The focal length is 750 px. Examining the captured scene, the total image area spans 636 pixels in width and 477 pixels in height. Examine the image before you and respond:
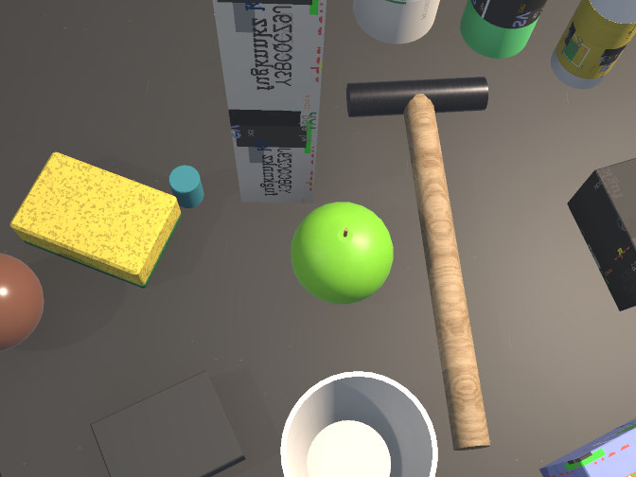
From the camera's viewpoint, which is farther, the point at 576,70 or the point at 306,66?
the point at 576,70

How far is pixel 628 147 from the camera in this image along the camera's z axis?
0.601m

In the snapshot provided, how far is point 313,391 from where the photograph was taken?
0.432 m

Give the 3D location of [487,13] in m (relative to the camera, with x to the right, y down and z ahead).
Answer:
(0.134, -0.177, 0.586)

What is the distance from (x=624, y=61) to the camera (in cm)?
63.2

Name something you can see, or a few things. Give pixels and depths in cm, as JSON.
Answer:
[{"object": "hammer", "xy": [437, 230], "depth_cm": 54.0}, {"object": "cylinder", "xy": [186, 186], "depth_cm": 54.2}, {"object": "sponge", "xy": [97, 219], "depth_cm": 52.6}]

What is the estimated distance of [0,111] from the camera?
0.592 m

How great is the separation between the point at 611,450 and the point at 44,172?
16.49 inches

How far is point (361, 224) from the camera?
19.56 inches

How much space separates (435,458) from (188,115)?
330 mm

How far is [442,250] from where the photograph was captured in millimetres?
534

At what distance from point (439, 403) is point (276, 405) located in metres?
0.113

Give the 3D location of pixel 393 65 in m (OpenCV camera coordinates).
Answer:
(0.063, -0.144, 0.622)

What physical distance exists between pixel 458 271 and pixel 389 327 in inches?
2.53

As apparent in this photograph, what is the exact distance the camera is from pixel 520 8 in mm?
568

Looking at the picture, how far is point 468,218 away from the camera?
572mm
